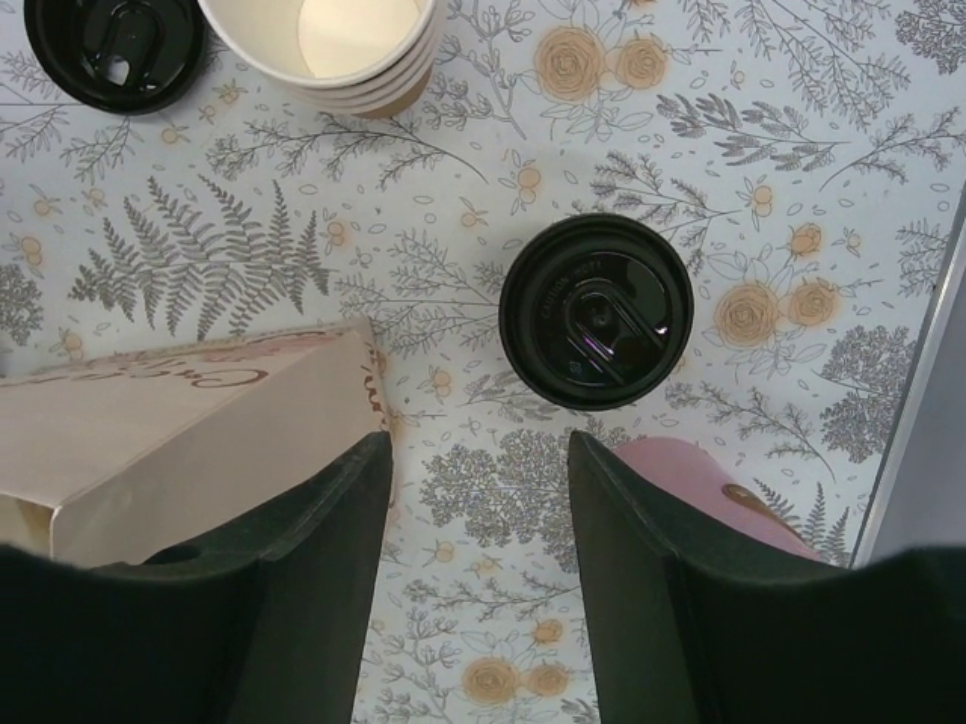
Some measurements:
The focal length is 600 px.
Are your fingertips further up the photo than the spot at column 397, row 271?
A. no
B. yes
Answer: A. no
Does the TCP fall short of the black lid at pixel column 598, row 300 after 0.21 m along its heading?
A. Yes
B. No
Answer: B. No
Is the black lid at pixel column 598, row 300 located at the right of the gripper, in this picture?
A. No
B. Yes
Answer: B. Yes
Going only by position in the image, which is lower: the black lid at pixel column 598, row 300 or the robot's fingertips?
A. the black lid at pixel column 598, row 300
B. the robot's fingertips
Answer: B. the robot's fingertips
